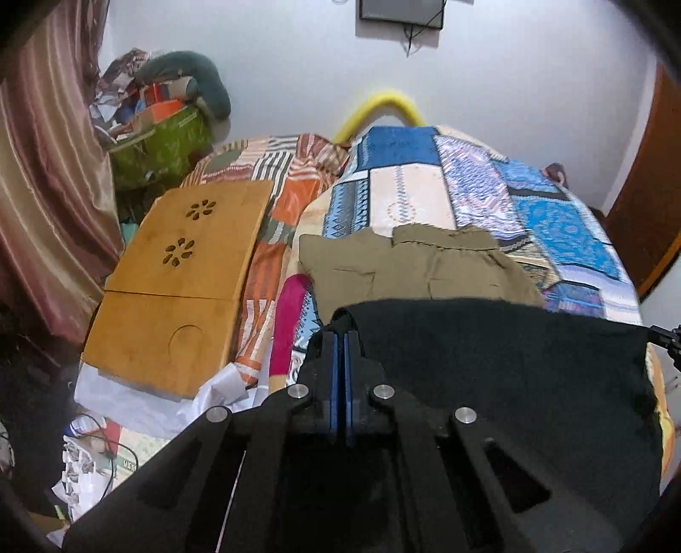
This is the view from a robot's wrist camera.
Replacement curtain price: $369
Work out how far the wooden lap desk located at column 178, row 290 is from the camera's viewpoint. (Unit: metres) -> 0.399
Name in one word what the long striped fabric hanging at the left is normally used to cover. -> Window
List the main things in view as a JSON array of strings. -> ["curtain", "wooden board with flower-shaped cutouts", "patchwork bedspread", "khaki garment", "black cloth", "green bag", "yellow curved object", "gripper"]
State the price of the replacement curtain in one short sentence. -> The replacement curtain costs $369.
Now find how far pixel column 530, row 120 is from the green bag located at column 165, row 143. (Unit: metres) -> 2.007
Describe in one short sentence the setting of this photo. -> It is a cluttered bedroom with a bed against a pale wall.
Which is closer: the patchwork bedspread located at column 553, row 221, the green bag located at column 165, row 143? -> patchwork bedspread
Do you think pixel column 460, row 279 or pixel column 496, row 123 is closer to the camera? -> pixel column 460, row 279
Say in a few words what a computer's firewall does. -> Blocks unwanted network traffic
